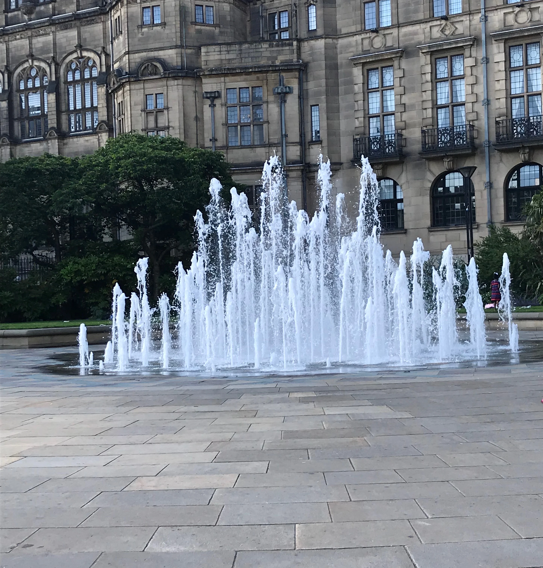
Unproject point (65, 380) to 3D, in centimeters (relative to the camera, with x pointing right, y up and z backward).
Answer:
(-403, -188, -1521)

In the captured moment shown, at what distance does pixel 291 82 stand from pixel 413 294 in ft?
81.8

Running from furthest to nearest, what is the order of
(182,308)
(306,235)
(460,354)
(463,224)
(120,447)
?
(463,224) > (306,235) > (182,308) > (460,354) > (120,447)

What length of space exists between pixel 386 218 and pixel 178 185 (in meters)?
12.0

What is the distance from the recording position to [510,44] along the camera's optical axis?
38656 millimetres

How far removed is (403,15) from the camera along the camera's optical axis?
4059 cm

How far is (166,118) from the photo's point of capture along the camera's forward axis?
42.9 metres

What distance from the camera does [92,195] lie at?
3631cm

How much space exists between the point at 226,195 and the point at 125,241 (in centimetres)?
551

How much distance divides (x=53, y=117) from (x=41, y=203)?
1492 cm

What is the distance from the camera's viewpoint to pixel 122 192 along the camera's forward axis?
37.6m

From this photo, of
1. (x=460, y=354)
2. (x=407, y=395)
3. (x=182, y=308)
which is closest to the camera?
(x=407, y=395)

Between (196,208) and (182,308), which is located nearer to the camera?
(182,308)

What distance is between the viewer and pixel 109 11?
154 feet

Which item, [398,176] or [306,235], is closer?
[306,235]

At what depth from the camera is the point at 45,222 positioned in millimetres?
38062

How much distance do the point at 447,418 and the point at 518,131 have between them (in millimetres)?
31904

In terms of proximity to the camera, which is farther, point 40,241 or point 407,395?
point 40,241

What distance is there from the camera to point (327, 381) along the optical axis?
528 inches

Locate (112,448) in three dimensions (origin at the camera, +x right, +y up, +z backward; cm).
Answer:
(-167, -173, -818)

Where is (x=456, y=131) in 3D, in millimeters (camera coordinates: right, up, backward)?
(9356, 7713, -39438)

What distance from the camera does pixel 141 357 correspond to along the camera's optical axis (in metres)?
20.3

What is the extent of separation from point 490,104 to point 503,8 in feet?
15.3
